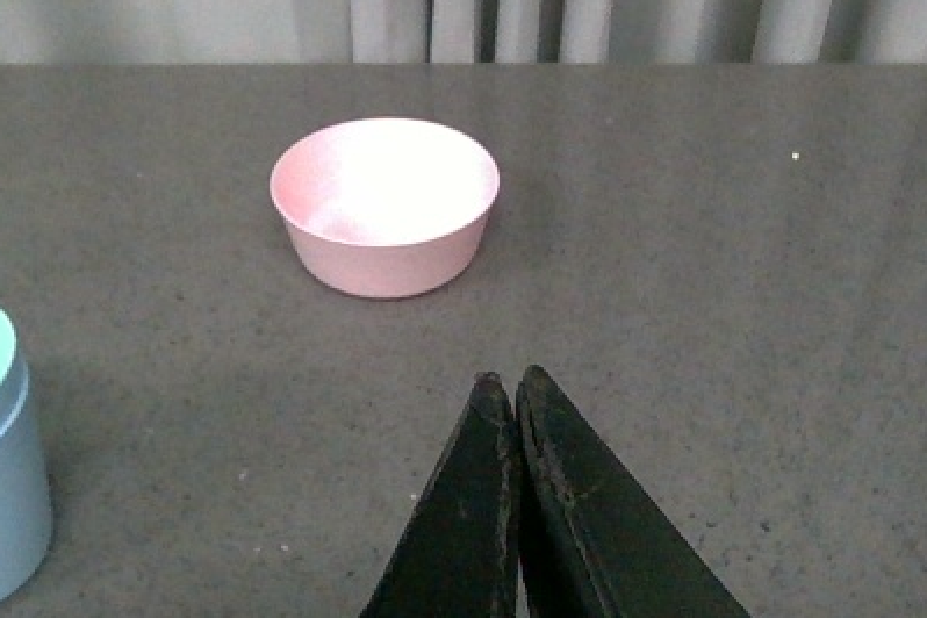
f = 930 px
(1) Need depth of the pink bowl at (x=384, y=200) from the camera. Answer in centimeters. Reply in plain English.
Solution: From the lens, the pink bowl at (x=384, y=200) is about 54.0 centimeters away.
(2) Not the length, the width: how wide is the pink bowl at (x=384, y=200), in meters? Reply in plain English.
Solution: The real-world width of the pink bowl at (x=384, y=200) is close to 0.112 meters.
